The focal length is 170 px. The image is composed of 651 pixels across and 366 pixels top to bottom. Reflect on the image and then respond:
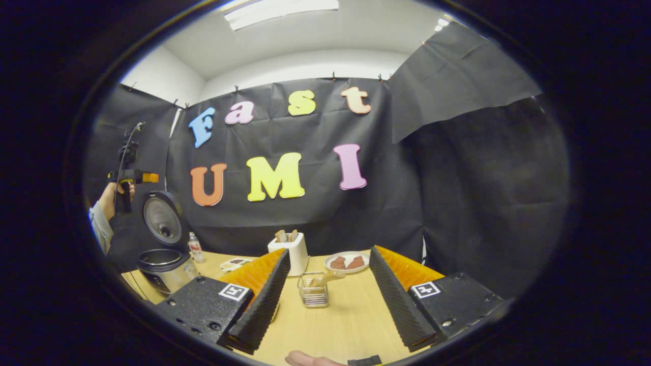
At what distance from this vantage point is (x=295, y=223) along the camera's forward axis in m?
0.870

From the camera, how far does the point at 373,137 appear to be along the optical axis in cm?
90.3

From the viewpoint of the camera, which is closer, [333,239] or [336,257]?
[336,257]

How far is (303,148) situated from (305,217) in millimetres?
460

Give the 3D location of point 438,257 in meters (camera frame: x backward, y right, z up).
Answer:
(-0.691, 0.670, -0.476)

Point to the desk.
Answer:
(351, 315)

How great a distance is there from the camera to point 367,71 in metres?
0.987

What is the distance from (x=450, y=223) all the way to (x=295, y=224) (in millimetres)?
841

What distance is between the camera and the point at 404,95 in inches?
29.91

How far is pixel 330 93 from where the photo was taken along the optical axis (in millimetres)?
958

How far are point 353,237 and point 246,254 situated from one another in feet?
2.178

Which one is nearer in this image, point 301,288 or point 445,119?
point 301,288

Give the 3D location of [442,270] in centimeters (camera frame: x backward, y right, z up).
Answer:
(-63.5, 69.3, -56.1)

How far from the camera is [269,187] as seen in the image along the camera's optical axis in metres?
0.899

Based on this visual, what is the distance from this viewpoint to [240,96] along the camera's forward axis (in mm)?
921

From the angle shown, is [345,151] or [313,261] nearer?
[313,261]

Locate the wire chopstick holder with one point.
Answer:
(313, 291)

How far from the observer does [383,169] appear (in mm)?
908

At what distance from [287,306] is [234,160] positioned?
0.923 metres
